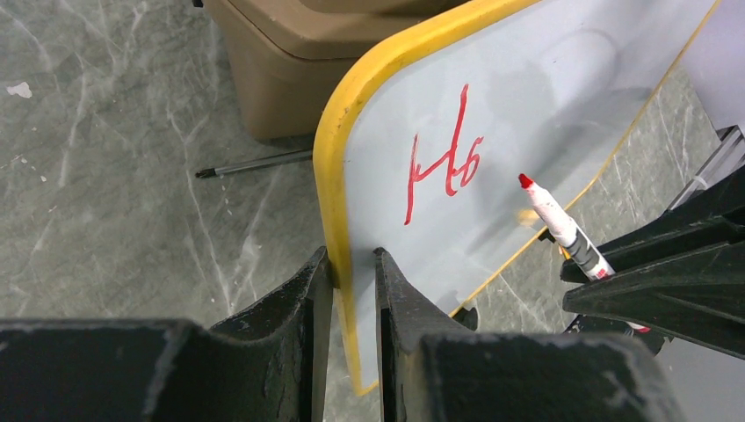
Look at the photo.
closest to fingertips between the word at <417, 175> and the whiteboard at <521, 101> = The word
sideways offset of the marker at <565, 230> from fingertips = Right: 3 inches
